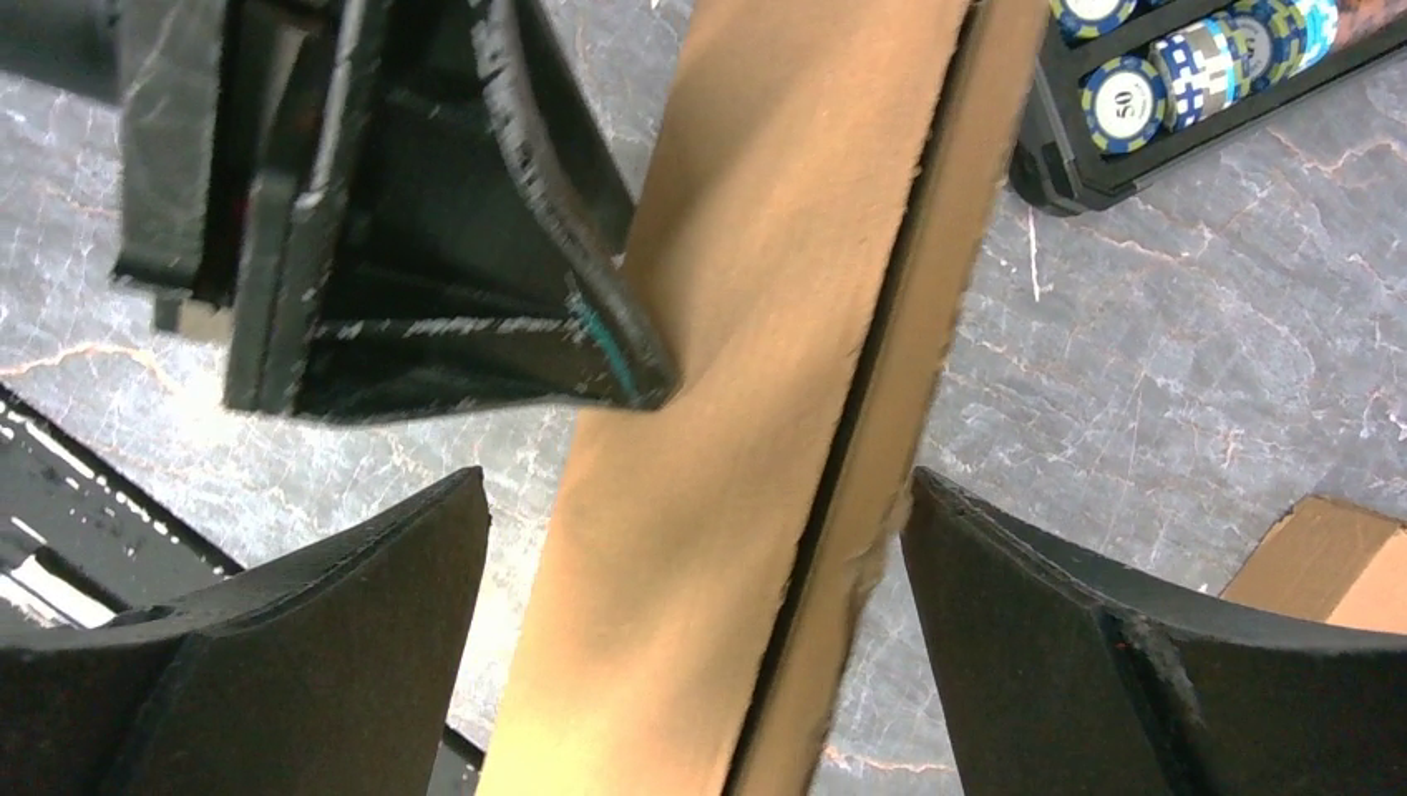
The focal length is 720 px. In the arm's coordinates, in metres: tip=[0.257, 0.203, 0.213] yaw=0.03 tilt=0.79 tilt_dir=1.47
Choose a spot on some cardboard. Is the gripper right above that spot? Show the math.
Cardboard: at (730, 496)
Going straight down, the gripper lands at: (681, 460)
Gap right in the image ≈ 0.011 m
Gap up in the image ≈ -0.008 m
Image right, in the arm's axes = (cos(yaw), sin(yaw)) = (cos(0.03), sin(0.03)) = (1.000, 0.030)
Image up, in the arm's axes = (-sin(yaw), cos(yaw)) = (-0.030, 1.000)
Move = gap right × image right + gap up × image up = 0.011 × (1.000, 0.030) + (-0.008) × (-0.030, 1.000) = (0.011, -0.008) m
Goal = tip + move = (0.257, 0.203) + (0.011, -0.008) = (0.268, 0.195) m
Distance to move = √(0.011² + (-0.008)²) = 0.014 m
Lined up (within 0.02 m)? 0.014 < 0.02, so yes
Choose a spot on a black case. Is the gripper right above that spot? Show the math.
Black case: at (1072, 181)
Going straight down, the gripper lands at: (681, 460)
Gap right in the image ≈ 0.182 m
Gap up in the image ≈ 0.094 m
Image right, in the arm's axes = (cos(yaw), sin(yaw)) = (cos(0.03), sin(0.03)) = (1.000, 0.030)
Image up, in the arm's axes = (-sin(yaw), cos(yaw)) = (-0.030, 1.000)
Move = gap right × image right + gap up × image up = 0.182 × (1.000, 0.030) + 0.094 × (-0.030, 1.000) = (0.179, 0.099) m
Goal = tip + move = (0.257, 0.203) + (0.179, 0.099) = (0.436, 0.302) m
Distance to move = √(0.179² + 0.099²) = 0.205 m
Lined up (within 0.02 m)? 0.205 ≥ 0.02, so no
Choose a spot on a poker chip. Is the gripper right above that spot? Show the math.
Poker chip: at (1125, 92)
Going straight down, the gripper lands at: (681, 460)
Gap right in the image ≈ 0.206 m
Gap up in the image ≈ 0.133 m
Image right, in the arm's axes = (cos(yaw), sin(yaw)) = (cos(0.03), sin(0.03)) = (1.000, 0.030)
Image up, in the arm's axes = (-sin(yaw), cos(yaw)) = (-0.030, 1.000)
Move = gap right × image right + gap up × image up = 0.206 × (1.000, 0.030) + 0.133 × (-0.030, 1.000) = (0.202, 0.139) m
Goal = tip + move = (0.257, 0.203) + (0.202, 0.139) = (0.459, 0.342) m
Distance to move = √(0.202² + 0.139²) = 0.245 m
Lined up (within 0.02 m)? 0.245 ≥ 0.02, so no
